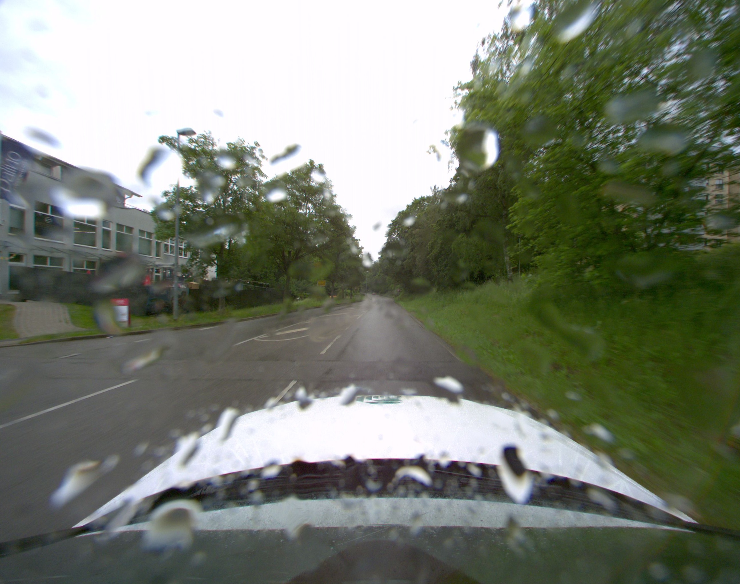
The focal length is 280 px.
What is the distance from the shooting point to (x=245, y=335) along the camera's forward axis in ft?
32.9

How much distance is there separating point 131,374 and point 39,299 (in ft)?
58.7

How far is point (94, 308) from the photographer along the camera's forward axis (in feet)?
50.2

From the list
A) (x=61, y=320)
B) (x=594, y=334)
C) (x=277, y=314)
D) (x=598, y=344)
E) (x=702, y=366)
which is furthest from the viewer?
(x=277, y=314)

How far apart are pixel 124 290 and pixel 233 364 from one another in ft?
49.4

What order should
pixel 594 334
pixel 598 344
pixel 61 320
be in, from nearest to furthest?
pixel 598 344 → pixel 594 334 → pixel 61 320

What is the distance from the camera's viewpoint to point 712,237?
7297 millimetres

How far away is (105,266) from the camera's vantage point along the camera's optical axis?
2515 centimetres

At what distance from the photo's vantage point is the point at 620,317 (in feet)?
21.1

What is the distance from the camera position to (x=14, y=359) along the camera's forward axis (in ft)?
20.8

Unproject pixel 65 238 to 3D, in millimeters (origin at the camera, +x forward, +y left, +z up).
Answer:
(20376, 22795, 3792)

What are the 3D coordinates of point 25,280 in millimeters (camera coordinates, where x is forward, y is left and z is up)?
(18028, 22792, 631)

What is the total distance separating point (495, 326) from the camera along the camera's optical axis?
10461 millimetres

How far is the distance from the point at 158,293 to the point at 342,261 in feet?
101

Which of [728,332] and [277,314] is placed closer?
[728,332]

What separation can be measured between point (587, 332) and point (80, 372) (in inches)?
429

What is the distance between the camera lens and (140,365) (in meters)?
5.83

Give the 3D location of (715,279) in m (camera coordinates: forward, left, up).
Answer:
(4.70, -5.77, 0.18)

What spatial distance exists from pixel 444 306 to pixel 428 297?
36.4 feet

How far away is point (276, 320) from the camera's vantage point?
1517 centimetres

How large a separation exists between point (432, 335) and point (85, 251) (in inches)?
1104

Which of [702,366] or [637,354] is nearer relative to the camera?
[702,366]
